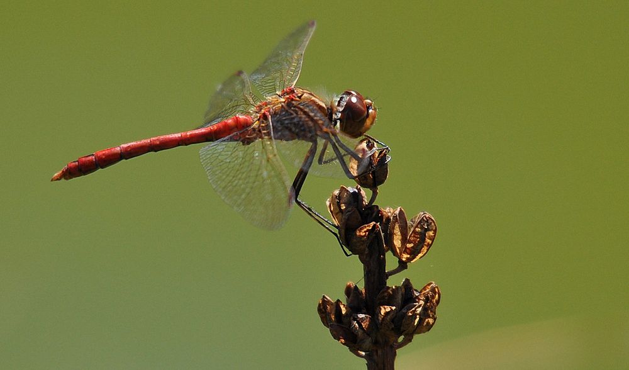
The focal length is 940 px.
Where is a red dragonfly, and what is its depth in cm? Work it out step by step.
Pixel: (263, 136)
Edges: (51, 179), (373, 111)
Size in the image = √((373 − 51)² + (179 − 111)²) = 329 px
Real size ≈ 4.1 cm
Depth = focal length × real size ÷ size in the image = 940 × 4.1 ÷ 329 = 11.7 cm
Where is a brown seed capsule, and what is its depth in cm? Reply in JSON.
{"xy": [411, 235], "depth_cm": 9.2}
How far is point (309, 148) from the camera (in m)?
0.115
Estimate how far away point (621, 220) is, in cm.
13.9
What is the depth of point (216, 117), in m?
0.127
